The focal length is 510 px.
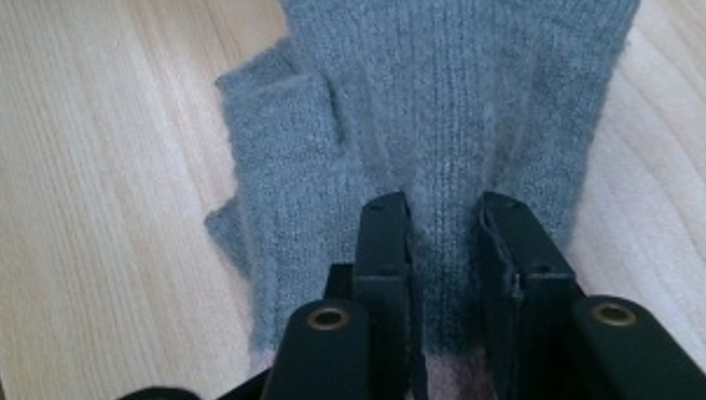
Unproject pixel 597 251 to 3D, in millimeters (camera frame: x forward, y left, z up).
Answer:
(158, -79, -17)

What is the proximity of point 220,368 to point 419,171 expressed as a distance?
4.03 inches

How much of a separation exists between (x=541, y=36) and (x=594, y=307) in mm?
89

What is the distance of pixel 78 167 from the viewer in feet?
0.625

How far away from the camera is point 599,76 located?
136 millimetres

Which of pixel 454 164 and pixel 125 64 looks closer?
pixel 454 164

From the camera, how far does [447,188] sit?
0.107 m

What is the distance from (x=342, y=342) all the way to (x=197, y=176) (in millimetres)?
132

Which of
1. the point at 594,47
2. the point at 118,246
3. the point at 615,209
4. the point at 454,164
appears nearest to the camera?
the point at 454,164

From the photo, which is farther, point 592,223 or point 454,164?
point 592,223

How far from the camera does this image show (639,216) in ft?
0.519

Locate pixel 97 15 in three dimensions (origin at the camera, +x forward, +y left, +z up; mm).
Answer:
(201, 97, 70)

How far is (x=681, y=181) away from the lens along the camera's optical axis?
0.158 m

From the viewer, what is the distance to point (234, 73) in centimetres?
17.8

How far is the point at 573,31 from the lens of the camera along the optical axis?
0.135m

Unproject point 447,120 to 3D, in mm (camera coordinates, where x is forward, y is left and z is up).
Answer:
(109, -21, 17)

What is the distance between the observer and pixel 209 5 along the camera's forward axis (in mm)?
195

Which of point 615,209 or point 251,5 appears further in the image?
point 251,5

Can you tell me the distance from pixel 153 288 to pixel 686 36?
0.203 metres

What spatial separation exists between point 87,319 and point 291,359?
14.4 cm

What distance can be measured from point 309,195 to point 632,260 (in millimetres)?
105

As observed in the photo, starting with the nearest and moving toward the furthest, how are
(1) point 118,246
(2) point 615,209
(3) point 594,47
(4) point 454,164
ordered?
(4) point 454,164, (3) point 594,47, (2) point 615,209, (1) point 118,246

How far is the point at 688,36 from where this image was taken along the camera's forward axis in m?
0.167
